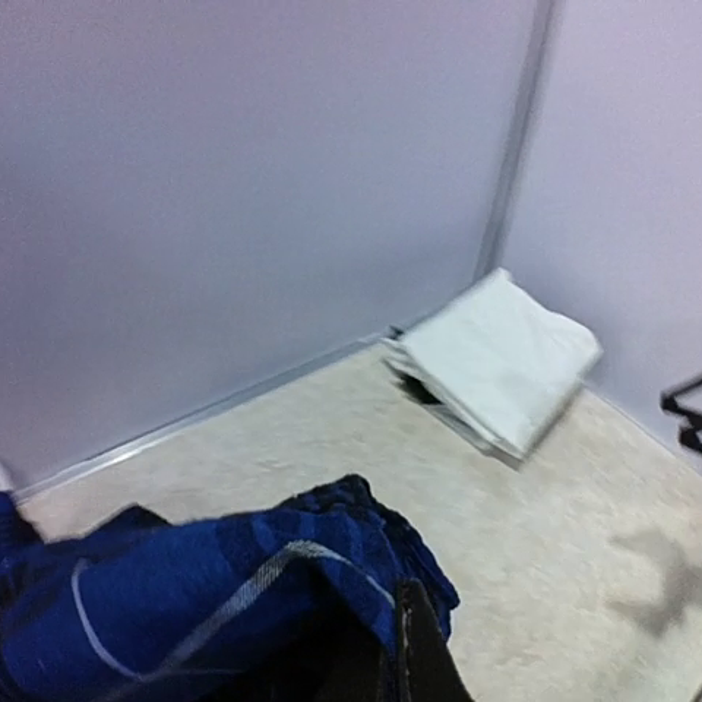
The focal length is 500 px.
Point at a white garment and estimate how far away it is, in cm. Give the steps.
Pixel: (503, 361)
Edges: (439, 312), (560, 409)
Size in the image = √((560 - 439)² + (409 - 312)²) = 155 px
Real size ≈ 22.9 cm
Distance from the camera = focal length · real size / size in the image = 500 · 22.9 / 155 = 73.9 cm
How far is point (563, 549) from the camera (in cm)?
56.9
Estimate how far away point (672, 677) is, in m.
0.43
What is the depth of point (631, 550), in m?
0.57
